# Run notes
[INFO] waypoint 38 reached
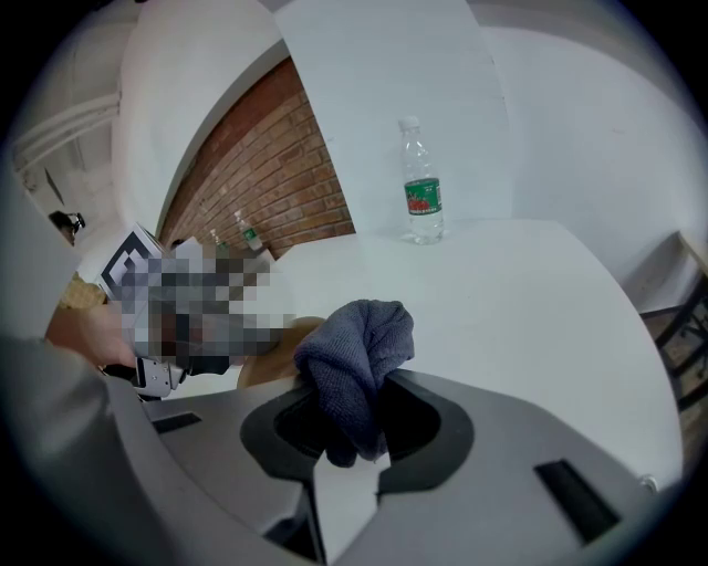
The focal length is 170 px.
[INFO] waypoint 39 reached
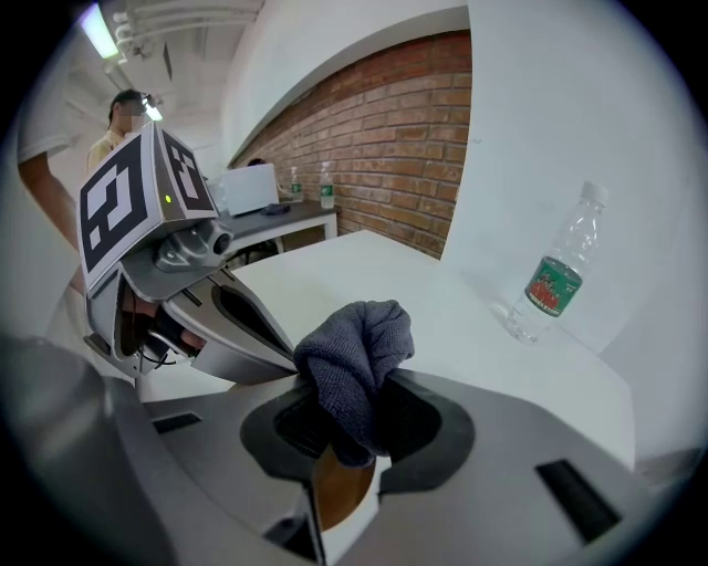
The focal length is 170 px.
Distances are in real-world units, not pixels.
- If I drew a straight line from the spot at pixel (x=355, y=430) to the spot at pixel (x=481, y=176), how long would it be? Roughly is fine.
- Roughly 386 mm.
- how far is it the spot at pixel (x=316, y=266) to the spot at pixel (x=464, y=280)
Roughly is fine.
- Roughly 305 mm.
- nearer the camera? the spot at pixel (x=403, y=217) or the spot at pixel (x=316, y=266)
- The spot at pixel (x=316, y=266).
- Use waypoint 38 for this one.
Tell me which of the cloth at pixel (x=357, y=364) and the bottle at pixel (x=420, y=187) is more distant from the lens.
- The bottle.
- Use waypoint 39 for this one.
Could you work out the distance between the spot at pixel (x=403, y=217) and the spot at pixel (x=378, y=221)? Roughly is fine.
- Roughly 126 mm.
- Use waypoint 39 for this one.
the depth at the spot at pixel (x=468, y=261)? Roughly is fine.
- Roughly 309 mm.
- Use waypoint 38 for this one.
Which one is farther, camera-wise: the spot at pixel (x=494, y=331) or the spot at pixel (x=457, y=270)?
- The spot at pixel (x=457, y=270).
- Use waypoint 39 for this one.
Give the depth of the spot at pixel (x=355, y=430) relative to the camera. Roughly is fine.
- Roughly 75 mm.
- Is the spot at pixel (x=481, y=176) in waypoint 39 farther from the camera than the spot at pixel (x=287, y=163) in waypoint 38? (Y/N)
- N.
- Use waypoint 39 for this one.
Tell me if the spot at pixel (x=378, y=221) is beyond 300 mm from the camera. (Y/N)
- Y.
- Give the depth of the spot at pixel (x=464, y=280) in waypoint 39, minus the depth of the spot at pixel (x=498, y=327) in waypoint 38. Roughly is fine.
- 165 mm.
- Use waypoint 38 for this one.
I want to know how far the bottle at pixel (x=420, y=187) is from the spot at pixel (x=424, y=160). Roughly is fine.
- Roughly 44 mm.
